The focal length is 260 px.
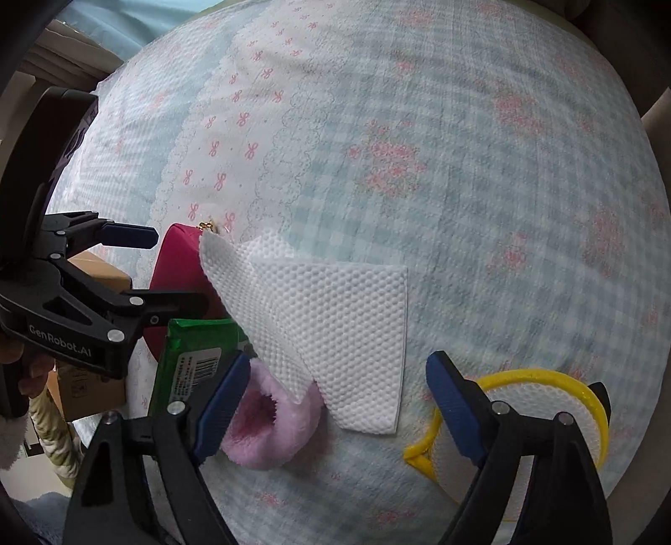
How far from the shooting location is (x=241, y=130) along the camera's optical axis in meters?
0.183

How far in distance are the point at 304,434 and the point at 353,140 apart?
0.183 metres

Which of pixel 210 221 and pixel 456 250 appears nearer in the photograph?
pixel 456 250

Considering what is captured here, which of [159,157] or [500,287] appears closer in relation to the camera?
[500,287]

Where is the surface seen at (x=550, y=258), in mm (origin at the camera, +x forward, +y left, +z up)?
(118, -133, 18)

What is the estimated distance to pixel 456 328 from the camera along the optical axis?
0.135 meters

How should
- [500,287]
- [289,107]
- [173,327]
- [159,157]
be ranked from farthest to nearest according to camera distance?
1. [159,157]
2. [289,107]
3. [500,287]
4. [173,327]

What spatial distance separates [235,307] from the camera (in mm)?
114

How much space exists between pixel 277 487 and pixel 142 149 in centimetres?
41.1

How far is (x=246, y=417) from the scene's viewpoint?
0.401 ft

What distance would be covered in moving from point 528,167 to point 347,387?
7.23 inches

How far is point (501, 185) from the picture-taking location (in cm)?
12.9

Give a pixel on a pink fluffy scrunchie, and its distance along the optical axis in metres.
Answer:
(273, 427), 0.117 metres

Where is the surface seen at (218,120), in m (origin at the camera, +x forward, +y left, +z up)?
(0.193, 0.115, 0.162)

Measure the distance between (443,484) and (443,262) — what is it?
0.135 m

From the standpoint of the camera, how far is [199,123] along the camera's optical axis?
20.1 cm

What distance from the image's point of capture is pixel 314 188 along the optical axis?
163 mm

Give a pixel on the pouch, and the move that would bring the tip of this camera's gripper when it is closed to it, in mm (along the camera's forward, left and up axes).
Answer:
(176,268), offset (17, 107, 49)

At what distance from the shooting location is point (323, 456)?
152mm

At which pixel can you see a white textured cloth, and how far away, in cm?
(331, 323), 13.7 cm
